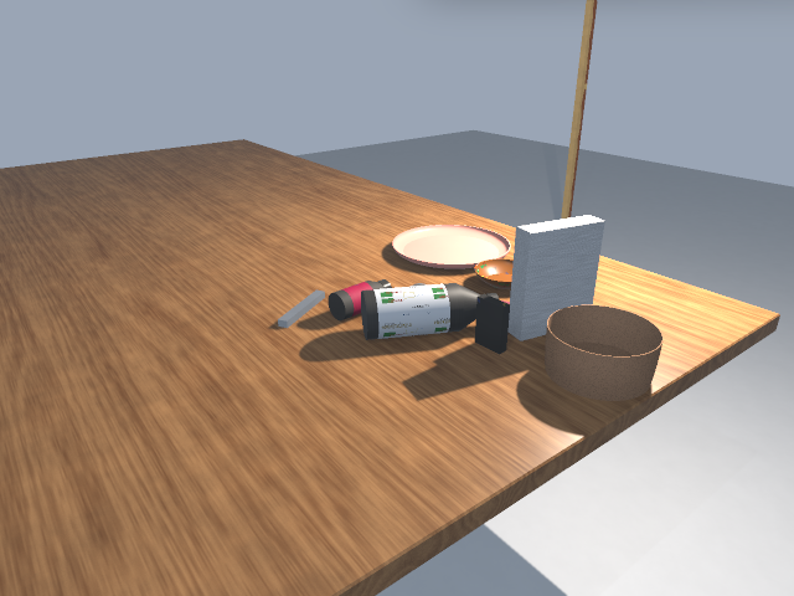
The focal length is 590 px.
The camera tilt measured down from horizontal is 25 degrees.
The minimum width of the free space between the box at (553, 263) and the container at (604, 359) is 37 mm.
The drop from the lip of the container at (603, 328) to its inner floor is 53 mm.
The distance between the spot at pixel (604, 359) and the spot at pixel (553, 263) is 167 mm.
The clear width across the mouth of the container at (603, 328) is 129 mm.
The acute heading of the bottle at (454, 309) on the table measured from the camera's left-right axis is 11 degrees.
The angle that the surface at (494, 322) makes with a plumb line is 0 degrees.
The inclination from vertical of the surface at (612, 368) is 1 degree.
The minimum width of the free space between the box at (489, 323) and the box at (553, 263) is 34 mm.
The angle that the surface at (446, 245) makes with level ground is 0 degrees.
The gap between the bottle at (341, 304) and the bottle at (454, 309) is 19 mm.
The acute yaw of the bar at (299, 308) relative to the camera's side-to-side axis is 68 degrees.
